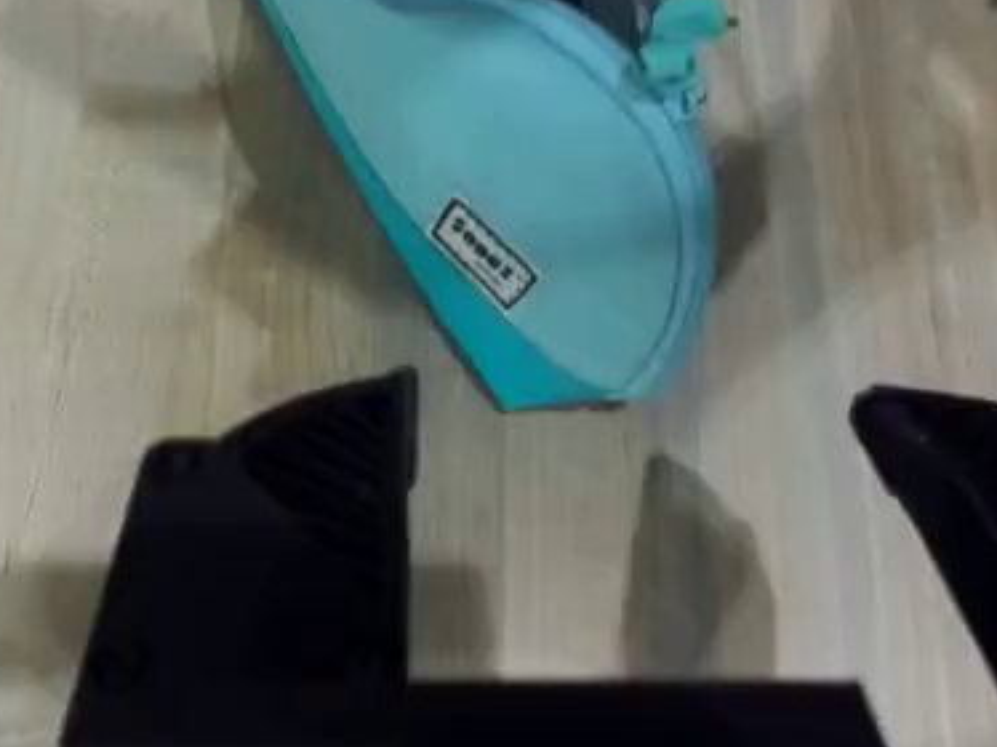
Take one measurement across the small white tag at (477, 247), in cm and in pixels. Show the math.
Real span: about 3.2 cm
Edges: (443, 213), (524, 295)
Span in the image = sqrt((524 - 443)^2 + (295 - 213)^2) = 115 px
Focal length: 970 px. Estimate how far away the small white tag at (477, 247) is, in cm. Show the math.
Depth = focal length * real span / span in the image = 970 * 3.2 / 115 = 27.0 cm
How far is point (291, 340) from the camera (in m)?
0.297
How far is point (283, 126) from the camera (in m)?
0.319
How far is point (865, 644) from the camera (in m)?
0.301
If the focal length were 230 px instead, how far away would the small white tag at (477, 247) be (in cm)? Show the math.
Depth = focal length * real span / span in the image = 230 * 3.2 / 115 = 6.4 cm
